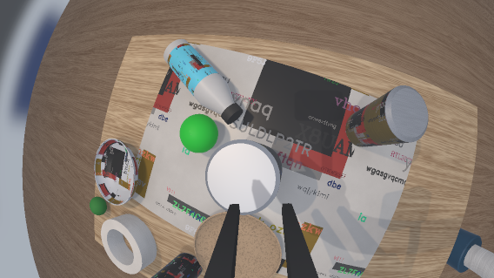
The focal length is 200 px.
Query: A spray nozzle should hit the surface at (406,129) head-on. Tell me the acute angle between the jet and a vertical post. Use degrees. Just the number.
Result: 0
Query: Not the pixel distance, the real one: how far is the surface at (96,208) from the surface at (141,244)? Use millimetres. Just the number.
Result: 135
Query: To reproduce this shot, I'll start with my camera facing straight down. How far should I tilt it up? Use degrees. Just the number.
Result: 12
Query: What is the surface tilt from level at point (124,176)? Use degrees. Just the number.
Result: 0
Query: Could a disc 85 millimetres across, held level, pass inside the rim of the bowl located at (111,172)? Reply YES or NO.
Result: YES
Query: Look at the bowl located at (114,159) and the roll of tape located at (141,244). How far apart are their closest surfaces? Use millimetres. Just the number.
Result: 24
